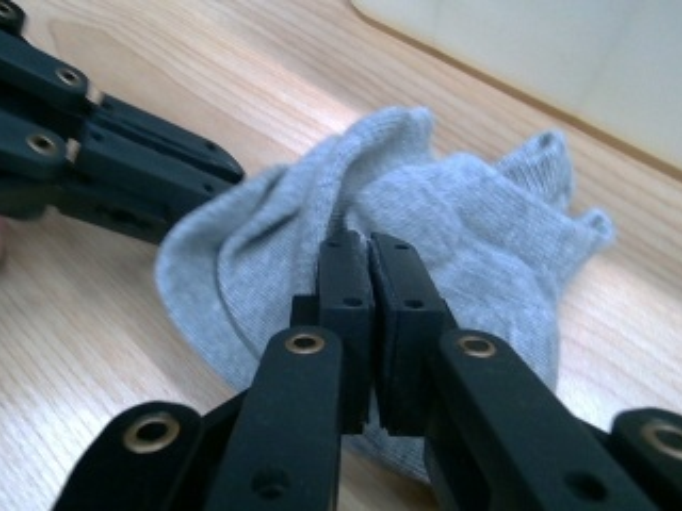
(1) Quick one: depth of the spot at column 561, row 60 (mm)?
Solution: around 145 mm
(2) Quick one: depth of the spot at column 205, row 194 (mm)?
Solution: around 103 mm
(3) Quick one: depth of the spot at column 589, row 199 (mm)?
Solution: around 145 mm
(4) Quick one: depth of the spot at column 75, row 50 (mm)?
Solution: around 180 mm
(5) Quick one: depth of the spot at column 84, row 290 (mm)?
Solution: around 127 mm
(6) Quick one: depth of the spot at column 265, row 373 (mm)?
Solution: around 61 mm
